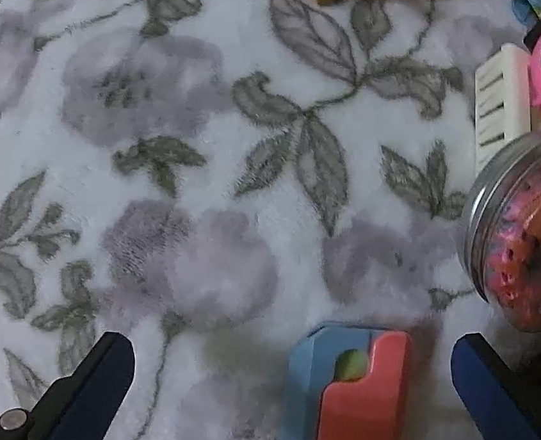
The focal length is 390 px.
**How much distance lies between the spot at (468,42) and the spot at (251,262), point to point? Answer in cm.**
~11.8 cm

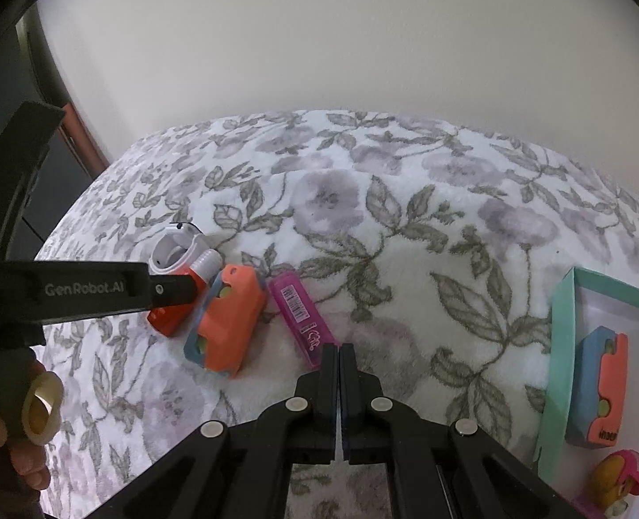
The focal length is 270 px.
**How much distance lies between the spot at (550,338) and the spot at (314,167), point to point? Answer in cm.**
~25.1 cm

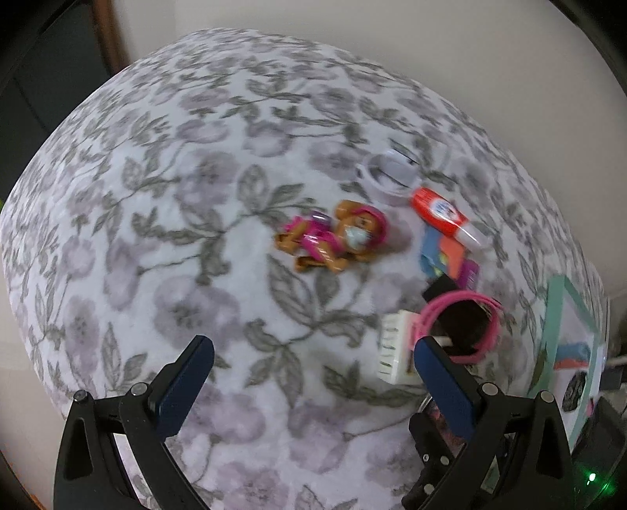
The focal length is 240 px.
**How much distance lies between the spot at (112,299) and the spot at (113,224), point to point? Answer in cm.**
~7.5 cm

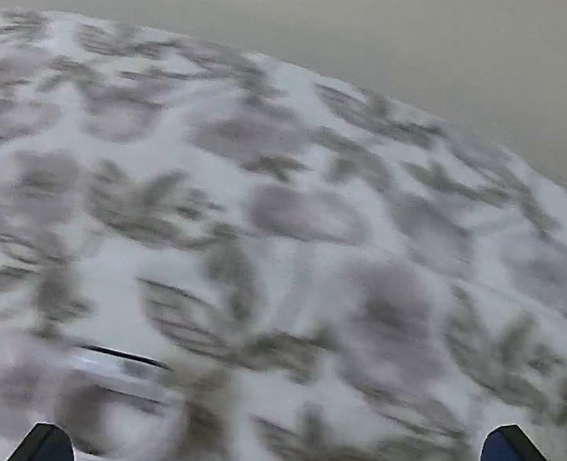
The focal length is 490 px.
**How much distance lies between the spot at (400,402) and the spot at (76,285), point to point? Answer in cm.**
~16.7 cm

